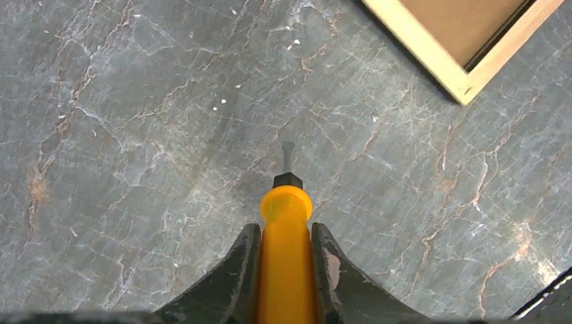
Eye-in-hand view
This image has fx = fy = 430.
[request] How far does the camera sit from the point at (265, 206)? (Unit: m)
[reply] Close to 0.153 metres.
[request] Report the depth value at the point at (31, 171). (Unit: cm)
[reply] Its depth is about 27.9 centimetres.
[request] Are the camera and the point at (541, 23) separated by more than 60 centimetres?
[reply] no
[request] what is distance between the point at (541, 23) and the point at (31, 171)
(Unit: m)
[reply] Approximately 0.359 metres.
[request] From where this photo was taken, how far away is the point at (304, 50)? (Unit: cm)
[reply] Around 28.2 centimetres.
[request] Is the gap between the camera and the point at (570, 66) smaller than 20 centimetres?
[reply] no
